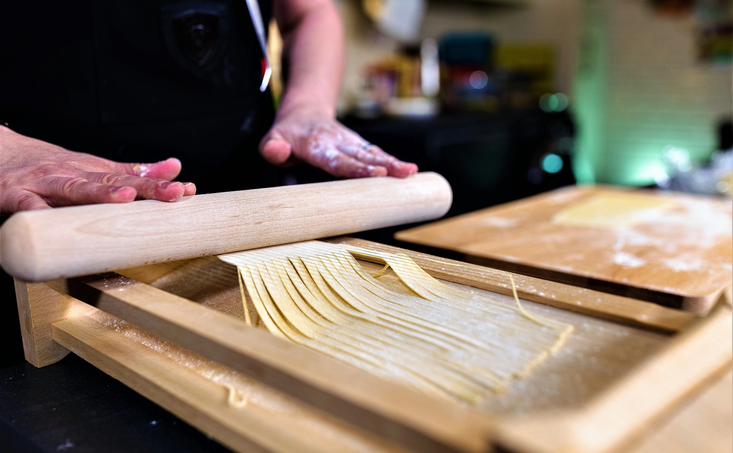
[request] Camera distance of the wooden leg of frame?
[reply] Roughly 59.1 centimetres from the viewpoint.
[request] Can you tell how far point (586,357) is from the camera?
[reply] Roughly 47.4 centimetres.
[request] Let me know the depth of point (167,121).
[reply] About 86.4 centimetres.
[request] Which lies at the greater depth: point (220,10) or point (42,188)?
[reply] Point (220,10).
